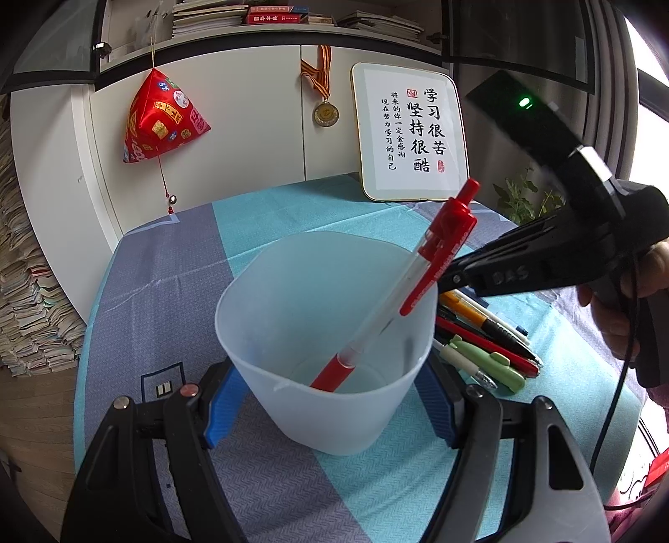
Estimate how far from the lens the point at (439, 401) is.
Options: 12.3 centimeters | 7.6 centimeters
7.6 centimeters
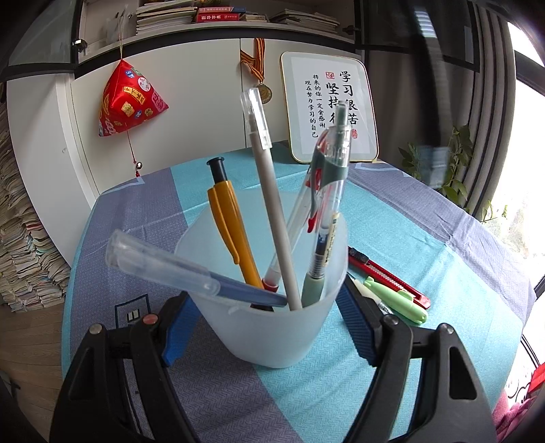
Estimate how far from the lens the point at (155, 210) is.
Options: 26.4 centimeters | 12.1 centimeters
26.4 centimeters
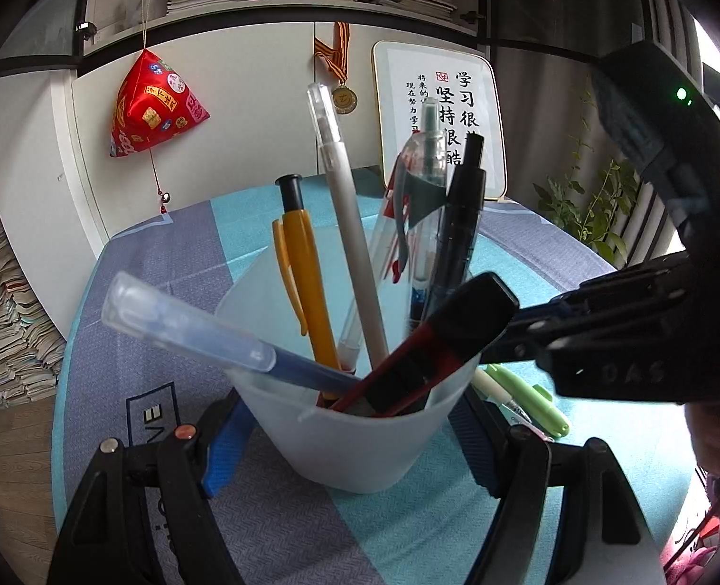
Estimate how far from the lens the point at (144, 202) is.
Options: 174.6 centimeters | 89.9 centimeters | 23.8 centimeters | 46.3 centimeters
46.3 centimeters
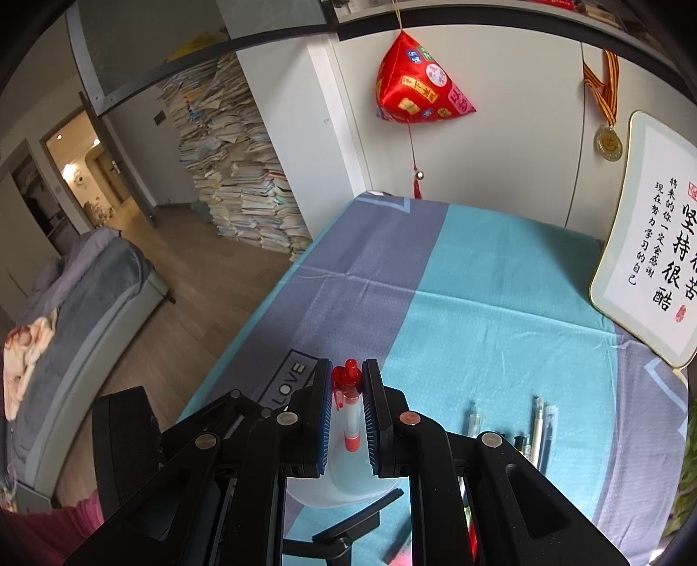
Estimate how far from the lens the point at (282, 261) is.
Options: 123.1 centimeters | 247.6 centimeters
123.1 centimeters
